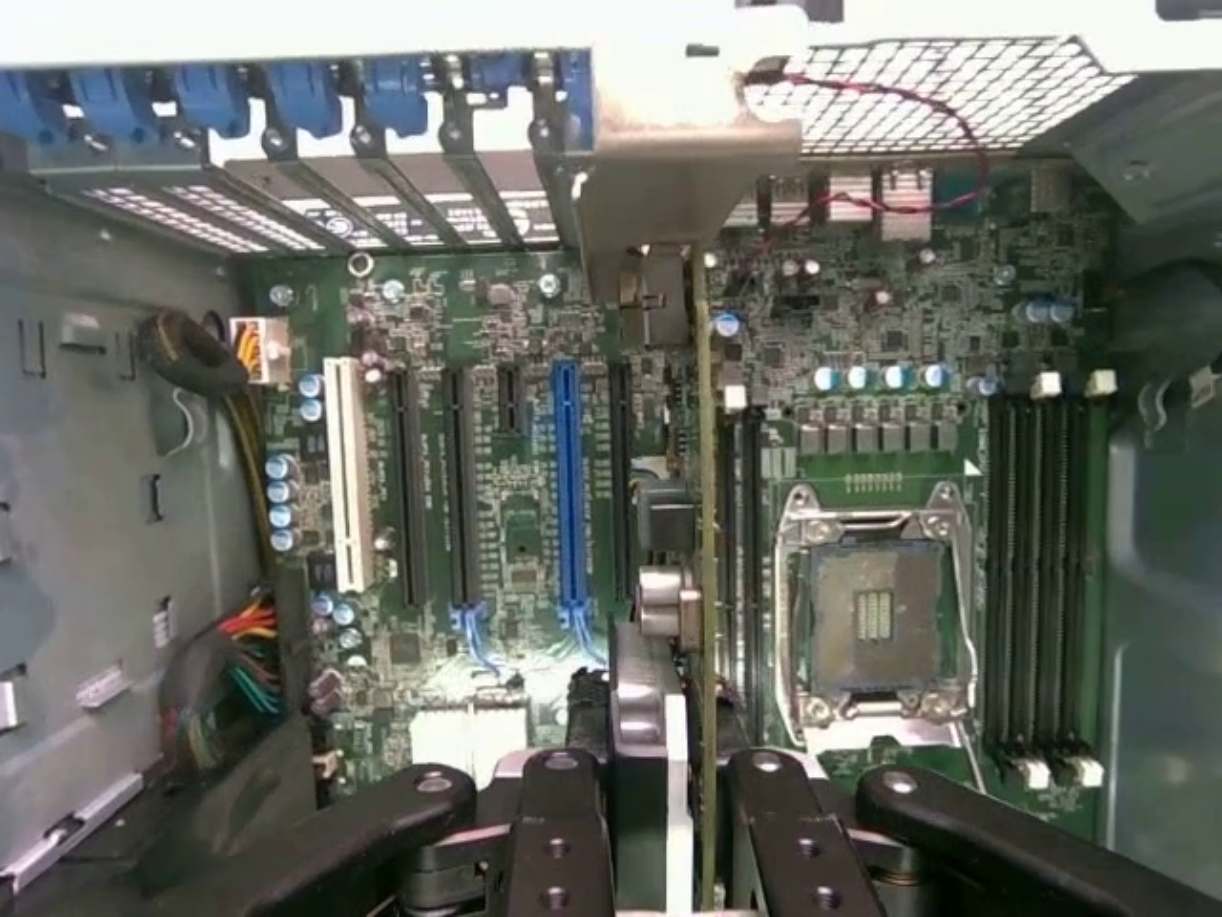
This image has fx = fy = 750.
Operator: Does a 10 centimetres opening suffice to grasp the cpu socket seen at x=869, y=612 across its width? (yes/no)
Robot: Yes
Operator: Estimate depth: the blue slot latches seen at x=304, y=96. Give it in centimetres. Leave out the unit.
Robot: 15.7
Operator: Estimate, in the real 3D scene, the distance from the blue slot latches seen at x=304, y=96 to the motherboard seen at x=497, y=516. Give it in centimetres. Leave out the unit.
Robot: 16.3
